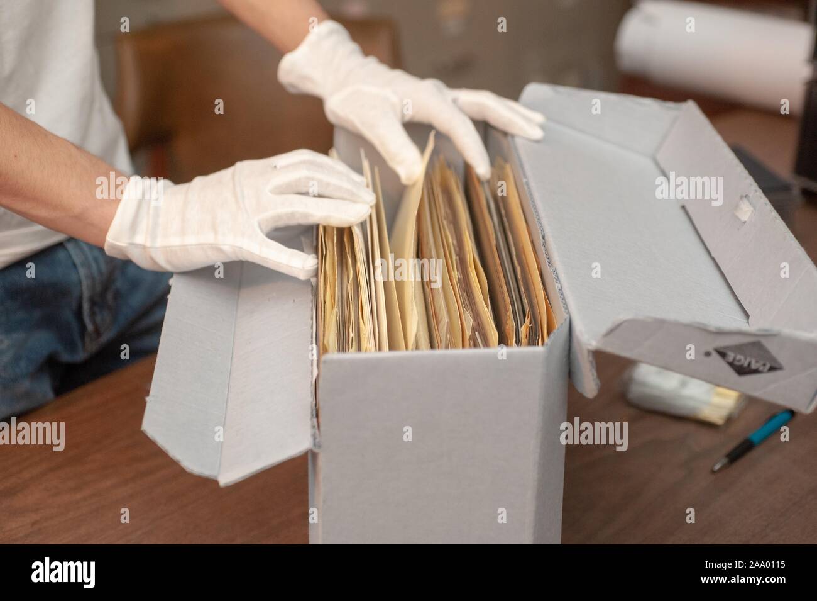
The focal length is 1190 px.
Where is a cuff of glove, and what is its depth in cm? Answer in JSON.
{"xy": [136, 221], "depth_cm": 104.3}
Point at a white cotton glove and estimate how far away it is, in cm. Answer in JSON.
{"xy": [237, 214], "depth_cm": 101.2}
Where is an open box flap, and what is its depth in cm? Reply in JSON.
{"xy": [233, 371], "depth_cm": 93.8}
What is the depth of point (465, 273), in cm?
92.7
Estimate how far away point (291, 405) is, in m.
0.885
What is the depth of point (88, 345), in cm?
129.5
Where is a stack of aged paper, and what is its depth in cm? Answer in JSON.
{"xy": [435, 268], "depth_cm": 93.8}
